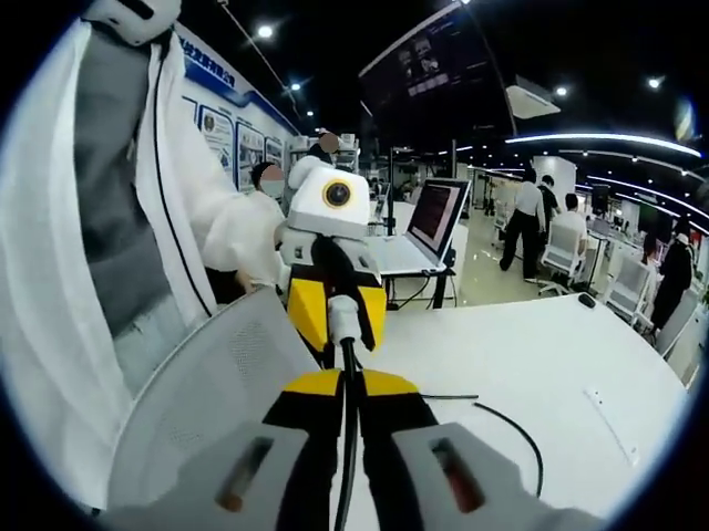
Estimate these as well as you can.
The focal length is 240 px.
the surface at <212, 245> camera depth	28 centimetres
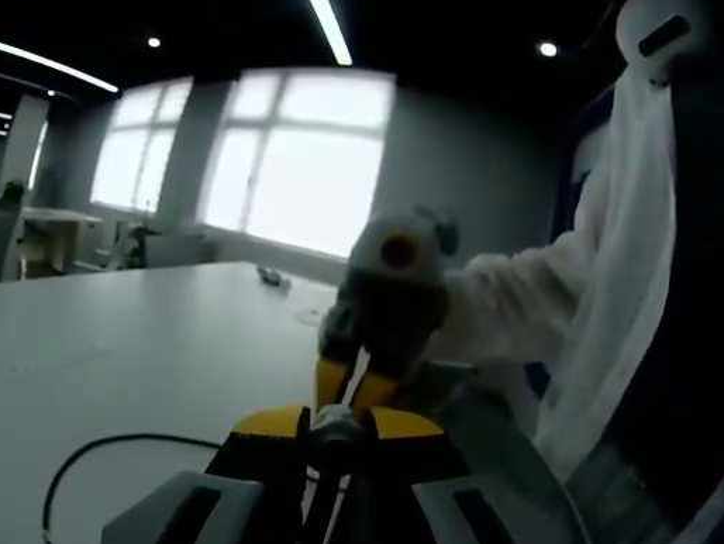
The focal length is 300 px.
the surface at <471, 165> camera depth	222 centimetres
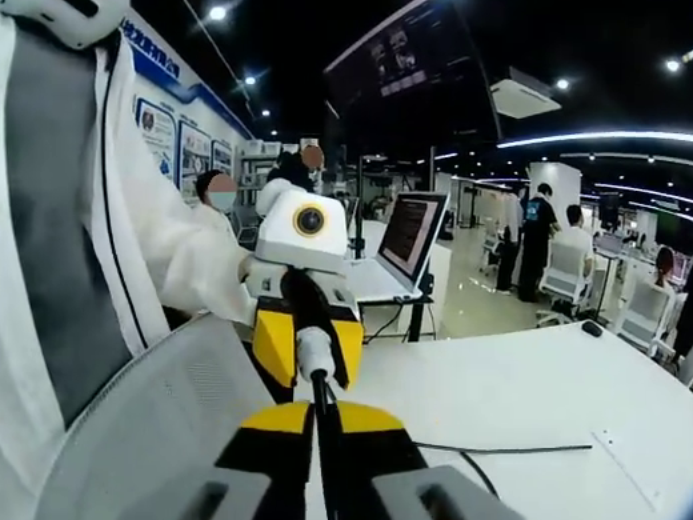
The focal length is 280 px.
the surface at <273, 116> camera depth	430 centimetres
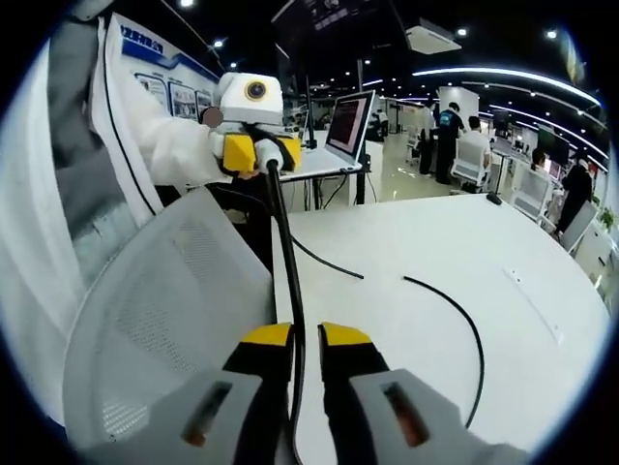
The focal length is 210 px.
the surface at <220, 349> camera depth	22 centimetres
